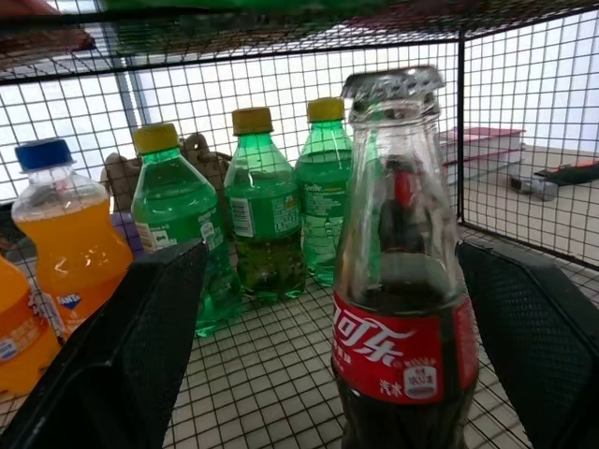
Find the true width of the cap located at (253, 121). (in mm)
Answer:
Something like 18 mm.
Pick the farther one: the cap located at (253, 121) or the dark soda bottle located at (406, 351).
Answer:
The cap is more distant.
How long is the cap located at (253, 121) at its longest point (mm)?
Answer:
Around 29 mm long.
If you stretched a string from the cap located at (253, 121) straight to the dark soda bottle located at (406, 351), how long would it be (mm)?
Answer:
It's about 215 mm.
